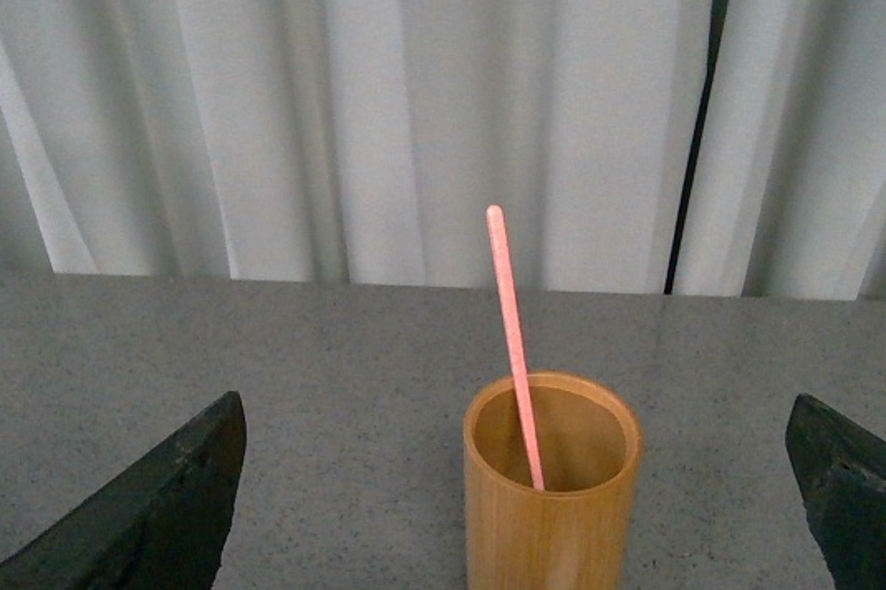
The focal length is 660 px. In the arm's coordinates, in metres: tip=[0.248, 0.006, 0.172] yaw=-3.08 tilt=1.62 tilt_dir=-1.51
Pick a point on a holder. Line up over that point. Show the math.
Holder: at (552, 514)
Going straight down, the gripper lands: below the picture
Gap right in the picture ≈ 0.030 m
Gap up in the picture ≈ 0.119 m
Picture right, in the arm's axes = (cos(yaw), sin(yaw)) = (cos(-3.08), sin(-3.08)) = (-0.998, -0.062)
Picture up, in the arm's axes = (-sin(yaw), cos(yaw)) = (0.062, -0.998)
Move = gap right · picture right + gap up · picture up = 0.030 · (-0.998, -0.062) + 0.119 · (0.062, -0.998) = (-0.023, -0.121) m
New position = tip + move = (0.248, 0.006) + (-0.023, -0.121) = (0.225, -0.115) m
Distance to move = √((-0.023)² + (-0.121)²) = 0.123 m
Lined up to begin with (within 0.02 m)? 0.123 ≥ 0.02, so no
